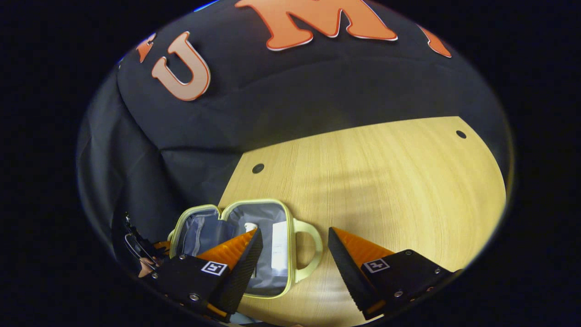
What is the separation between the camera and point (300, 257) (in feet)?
0.841

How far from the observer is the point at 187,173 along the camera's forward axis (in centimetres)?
59.7

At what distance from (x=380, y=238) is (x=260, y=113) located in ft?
1.704

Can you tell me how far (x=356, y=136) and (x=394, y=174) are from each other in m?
0.215

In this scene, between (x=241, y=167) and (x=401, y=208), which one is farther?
(x=241, y=167)

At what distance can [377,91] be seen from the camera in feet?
1.091

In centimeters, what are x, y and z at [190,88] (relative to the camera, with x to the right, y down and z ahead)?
(-32.5, -28.3, 33.8)

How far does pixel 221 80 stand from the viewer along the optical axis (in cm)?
33.6

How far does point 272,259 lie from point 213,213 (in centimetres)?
26.0

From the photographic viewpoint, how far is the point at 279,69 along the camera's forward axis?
1.031 feet

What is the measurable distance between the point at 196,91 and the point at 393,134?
68.3cm

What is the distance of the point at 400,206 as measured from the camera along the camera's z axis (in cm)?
26.1

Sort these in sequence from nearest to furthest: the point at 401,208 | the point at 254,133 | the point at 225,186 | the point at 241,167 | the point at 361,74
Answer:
the point at 401,208 < the point at 361,74 < the point at 254,133 < the point at 241,167 < the point at 225,186

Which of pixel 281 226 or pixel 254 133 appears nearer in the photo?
pixel 281 226

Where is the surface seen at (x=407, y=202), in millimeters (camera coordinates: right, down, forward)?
(279, 101, 258)

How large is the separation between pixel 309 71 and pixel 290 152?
0.331 m

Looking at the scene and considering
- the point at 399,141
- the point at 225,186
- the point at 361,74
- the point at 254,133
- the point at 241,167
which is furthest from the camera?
the point at 225,186

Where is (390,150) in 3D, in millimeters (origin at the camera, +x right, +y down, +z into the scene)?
(308, -48, 379)

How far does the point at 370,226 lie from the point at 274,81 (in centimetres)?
47.8

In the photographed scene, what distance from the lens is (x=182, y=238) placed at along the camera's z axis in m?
0.351

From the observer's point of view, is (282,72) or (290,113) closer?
(282,72)

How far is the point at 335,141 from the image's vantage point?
0.501 metres

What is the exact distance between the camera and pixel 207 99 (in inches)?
15.41
